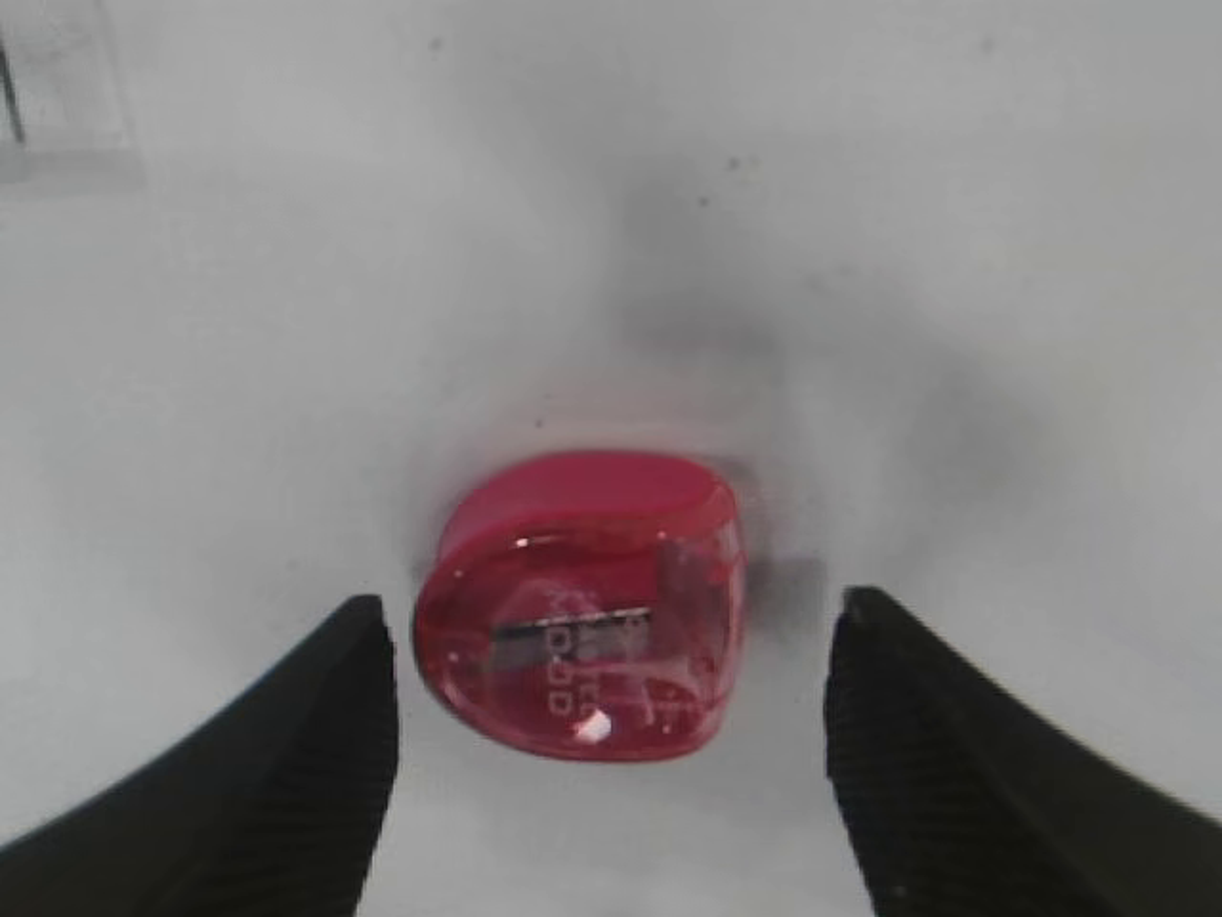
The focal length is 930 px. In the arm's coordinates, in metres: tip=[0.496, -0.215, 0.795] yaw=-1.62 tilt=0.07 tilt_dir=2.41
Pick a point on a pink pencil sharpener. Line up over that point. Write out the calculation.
Pink pencil sharpener: pixel (575, 606)
Where the gripper would land: (605, 619)
Offset right in the image ≈ -0.003 m
Offset up in the image ≈ 0.008 m
Image right, in the arm's axes = (cos(yaw), sin(yaw)) = (cos(-1.62), sin(-1.62)) = (-0.049, -0.999)
Image up, in the arm's axes = (-sin(yaw), cos(yaw)) = (0.999, -0.049)
Move = offset right × image right + offset up × image up = -0.003 × (-0.049, -0.999) + 0.008 × (0.999, -0.049) = (0.008, 0.003) m
Target = tip + move = (0.496, -0.215) + (0.008, 0.003) = (0.504, -0.212) m
Length of the move = √(0.008² + 0.003²) = 0.009 m
Lined up already (within 0.02 m)? 0.009 < 0.02, so yes
